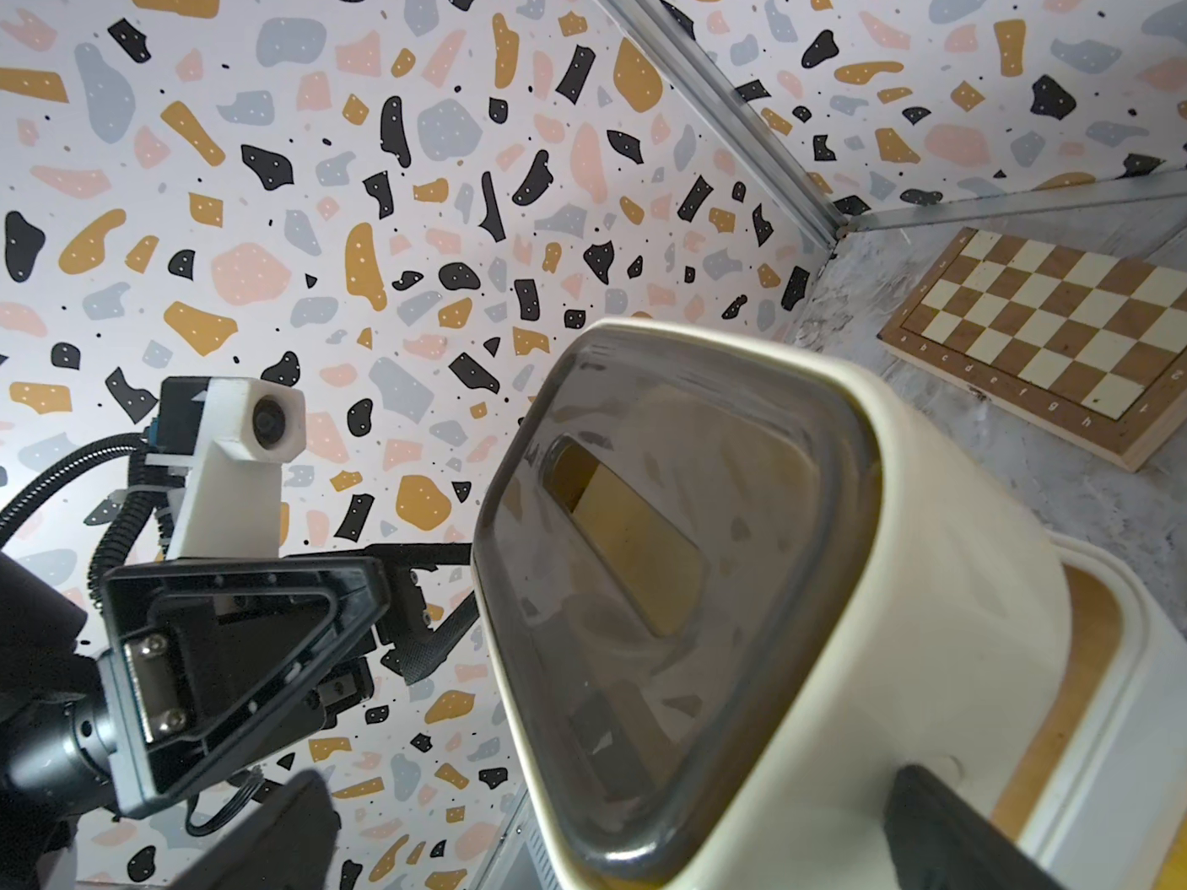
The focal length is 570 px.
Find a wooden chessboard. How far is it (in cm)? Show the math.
Pixel: (1092, 342)
Edges: (1032, 422), (1115, 257)
Apparent span = sqrt((1115 - 1032)^2 + (422 - 257)^2) = 185 px
Actual span ≈ 13.0 cm
Depth = focal length * actual span / apparent span = 570 * 13.0 / 185 = 40.1 cm
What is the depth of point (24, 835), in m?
0.226
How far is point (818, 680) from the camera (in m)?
0.096
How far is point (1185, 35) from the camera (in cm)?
37.8
